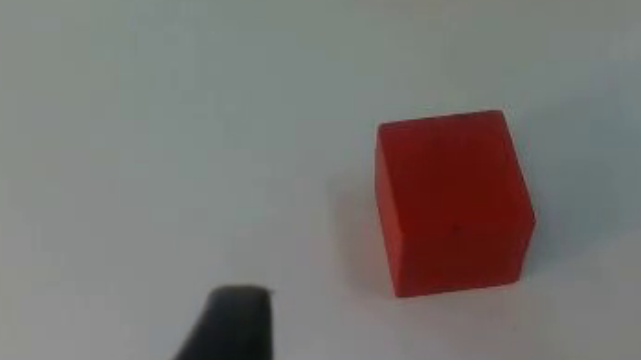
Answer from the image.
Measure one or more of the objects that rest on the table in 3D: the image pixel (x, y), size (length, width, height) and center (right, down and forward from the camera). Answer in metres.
1. red cube: [456, 212]; [0.051, 0.050, 0.049]; [0.047, 0.011, 0.436] m

